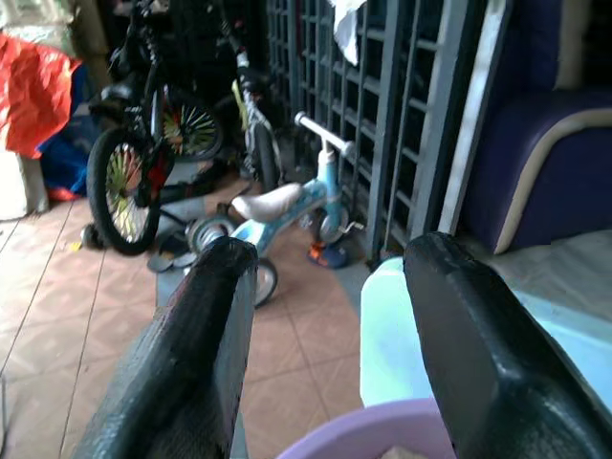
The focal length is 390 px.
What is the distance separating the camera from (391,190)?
1.20 meters

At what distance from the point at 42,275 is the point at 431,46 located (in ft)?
4.73

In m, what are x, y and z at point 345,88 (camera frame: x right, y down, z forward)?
(0.138, -0.473, 1.330)

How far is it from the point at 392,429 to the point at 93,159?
121.0 centimetres

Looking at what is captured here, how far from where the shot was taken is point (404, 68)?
3.416ft

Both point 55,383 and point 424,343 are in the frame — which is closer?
point 424,343

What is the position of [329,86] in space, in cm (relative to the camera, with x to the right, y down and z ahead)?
(9.0, -52.6, 146.1)

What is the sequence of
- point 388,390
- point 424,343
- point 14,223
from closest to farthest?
point 424,343, point 388,390, point 14,223

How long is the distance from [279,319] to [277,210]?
1.095 feet

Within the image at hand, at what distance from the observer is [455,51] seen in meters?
0.84

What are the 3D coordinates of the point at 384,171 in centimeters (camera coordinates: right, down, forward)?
(24.1, -16.4, 117.6)

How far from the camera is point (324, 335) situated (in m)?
1.11

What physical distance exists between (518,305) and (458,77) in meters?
0.95

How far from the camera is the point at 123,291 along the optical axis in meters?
1.28

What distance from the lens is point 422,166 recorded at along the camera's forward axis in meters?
1.07

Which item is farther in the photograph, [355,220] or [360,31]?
[355,220]

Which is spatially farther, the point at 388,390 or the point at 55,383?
the point at 55,383

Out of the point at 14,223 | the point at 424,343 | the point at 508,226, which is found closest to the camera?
the point at 424,343

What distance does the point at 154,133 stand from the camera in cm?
153.2

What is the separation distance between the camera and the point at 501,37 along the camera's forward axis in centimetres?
91.6

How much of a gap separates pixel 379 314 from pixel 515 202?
1041 mm

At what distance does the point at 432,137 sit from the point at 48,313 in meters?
1.25

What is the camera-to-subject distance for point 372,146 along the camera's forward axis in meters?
1.28
